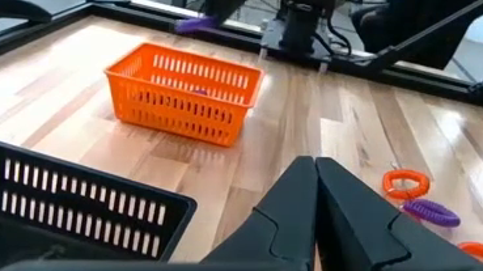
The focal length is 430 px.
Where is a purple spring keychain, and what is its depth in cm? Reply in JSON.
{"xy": [428, 211], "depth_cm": 39.7}
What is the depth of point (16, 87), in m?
0.465
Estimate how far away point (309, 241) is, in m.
0.064
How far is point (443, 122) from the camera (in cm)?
66.2
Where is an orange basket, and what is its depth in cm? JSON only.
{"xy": [183, 93], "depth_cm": 41.8}
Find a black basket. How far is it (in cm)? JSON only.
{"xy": [7, 206], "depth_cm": 29.3}
